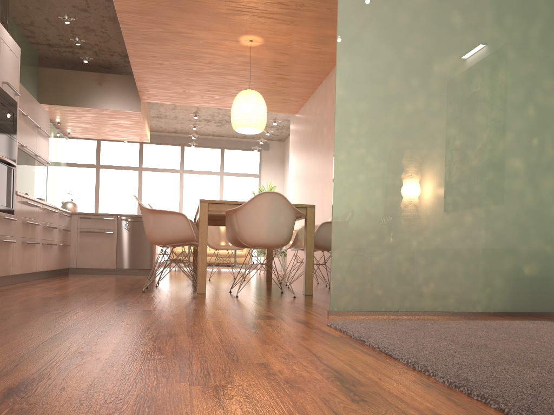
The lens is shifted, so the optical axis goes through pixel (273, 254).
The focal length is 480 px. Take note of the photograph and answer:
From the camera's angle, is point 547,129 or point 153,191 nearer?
point 547,129

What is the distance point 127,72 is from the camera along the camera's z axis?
26.6ft

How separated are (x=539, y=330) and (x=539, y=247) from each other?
99 cm

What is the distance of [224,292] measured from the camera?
4.30 metres

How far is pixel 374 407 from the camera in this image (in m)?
1.09

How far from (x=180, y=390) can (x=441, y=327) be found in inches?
58.6

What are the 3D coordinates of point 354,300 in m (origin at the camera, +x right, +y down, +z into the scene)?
(0.48, 0.28, 2.83)

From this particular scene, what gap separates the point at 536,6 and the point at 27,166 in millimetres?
6675

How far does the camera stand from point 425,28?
292 cm

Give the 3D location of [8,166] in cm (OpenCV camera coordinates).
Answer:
(-243, -80, 437)

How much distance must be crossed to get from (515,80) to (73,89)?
668cm

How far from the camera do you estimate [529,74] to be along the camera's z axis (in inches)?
120

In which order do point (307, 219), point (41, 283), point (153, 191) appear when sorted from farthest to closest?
point (153, 191), point (41, 283), point (307, 219)

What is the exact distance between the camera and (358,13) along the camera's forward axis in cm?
284

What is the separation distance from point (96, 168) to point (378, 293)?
414 inches

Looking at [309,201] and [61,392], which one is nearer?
[61,392]

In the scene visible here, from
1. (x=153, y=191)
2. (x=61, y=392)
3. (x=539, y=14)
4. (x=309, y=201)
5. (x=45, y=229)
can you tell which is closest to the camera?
(x=61, y=392)

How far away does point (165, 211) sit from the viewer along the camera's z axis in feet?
13.4

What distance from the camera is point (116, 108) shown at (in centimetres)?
766

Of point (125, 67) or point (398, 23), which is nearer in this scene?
point (398, 23)

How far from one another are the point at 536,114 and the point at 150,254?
541 cm

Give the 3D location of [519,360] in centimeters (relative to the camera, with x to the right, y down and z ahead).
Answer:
(81, 35, 156)

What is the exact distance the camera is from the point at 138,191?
39.3 ft
